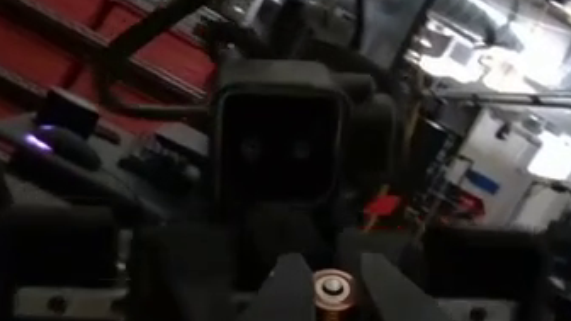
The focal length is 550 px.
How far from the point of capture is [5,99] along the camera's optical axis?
248.0cm

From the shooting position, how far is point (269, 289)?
0.086 meters

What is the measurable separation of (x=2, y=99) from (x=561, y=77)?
13.967 ft

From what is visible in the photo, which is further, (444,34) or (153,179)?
(444,34)

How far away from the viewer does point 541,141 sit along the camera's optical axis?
515.0 centimetres

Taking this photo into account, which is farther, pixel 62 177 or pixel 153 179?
pixel 153 179

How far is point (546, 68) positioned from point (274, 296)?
5.166 metres

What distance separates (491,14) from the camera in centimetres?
460.6

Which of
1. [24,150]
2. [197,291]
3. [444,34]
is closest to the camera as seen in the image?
[197,291]

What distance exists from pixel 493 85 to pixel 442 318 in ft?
17.179

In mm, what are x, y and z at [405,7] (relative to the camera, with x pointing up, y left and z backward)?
(290, -227, -1072)

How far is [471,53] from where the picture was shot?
4.920m

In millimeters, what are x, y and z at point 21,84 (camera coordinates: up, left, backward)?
(344, 1197, -2466)

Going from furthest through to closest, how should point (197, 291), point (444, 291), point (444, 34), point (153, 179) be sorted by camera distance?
point (444, 34) → point (153, 179) → point (444, 291) → point (197, 291)

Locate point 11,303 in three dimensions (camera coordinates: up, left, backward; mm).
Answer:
(-45, 86, -169)

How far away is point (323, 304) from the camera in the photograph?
92 millimetres

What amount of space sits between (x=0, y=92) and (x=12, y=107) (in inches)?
3.39

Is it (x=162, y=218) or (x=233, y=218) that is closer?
(x=233, y=218)

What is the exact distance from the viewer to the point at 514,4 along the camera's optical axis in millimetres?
4609

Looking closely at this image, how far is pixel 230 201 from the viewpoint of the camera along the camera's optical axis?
20.1 cm

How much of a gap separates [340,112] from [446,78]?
16.440 feet

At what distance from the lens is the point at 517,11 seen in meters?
4.613

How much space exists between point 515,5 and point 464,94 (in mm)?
828
